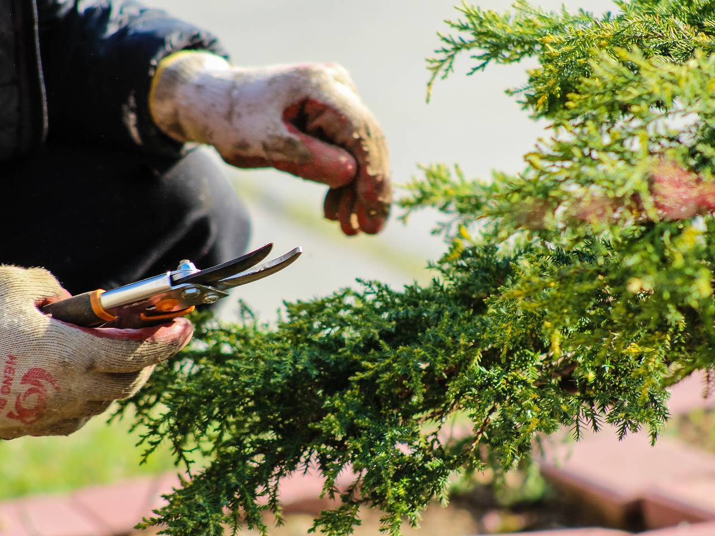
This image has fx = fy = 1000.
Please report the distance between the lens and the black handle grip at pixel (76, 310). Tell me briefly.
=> Estimated at 24.5 inches.
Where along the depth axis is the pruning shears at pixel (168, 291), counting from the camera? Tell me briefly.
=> Depth: 23.7 inches.
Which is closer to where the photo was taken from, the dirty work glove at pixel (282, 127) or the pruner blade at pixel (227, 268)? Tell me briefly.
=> Closer: the pruner blade
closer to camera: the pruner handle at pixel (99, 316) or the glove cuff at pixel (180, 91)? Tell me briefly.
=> I'd say the pruner handle.
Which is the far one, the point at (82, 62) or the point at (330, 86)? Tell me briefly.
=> Probably the point at (82, 62).
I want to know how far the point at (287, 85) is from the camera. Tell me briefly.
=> Roughly 30.1 inches from the viewpoint.
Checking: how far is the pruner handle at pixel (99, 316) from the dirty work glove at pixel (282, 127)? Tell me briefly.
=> I'd say 8.8 inches.
